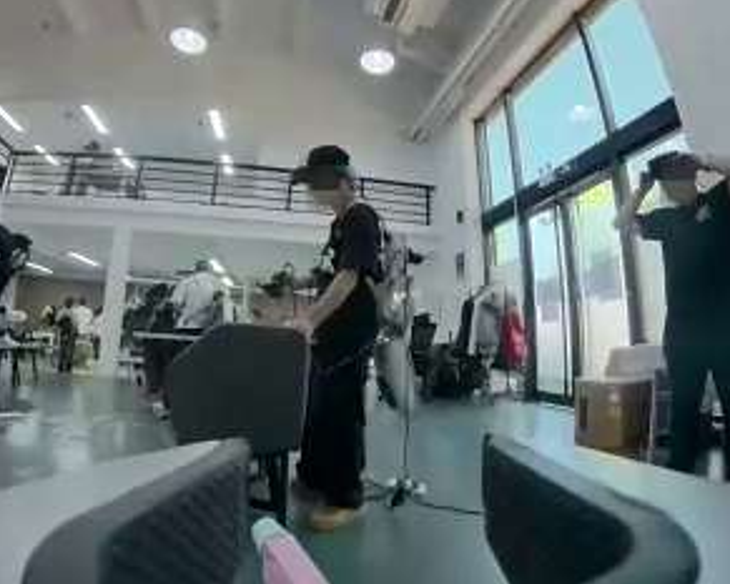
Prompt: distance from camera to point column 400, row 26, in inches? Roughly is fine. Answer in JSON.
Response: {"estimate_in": 180}

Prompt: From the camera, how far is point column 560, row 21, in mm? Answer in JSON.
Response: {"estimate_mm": 3535}

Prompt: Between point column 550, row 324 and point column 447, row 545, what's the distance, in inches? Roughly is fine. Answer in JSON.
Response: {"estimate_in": 144}

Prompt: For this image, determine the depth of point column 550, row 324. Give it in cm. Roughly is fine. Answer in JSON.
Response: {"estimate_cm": 424}

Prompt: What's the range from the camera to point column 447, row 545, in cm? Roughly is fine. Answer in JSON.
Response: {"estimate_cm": 118}

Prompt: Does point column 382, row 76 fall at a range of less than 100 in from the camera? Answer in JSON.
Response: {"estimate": false}

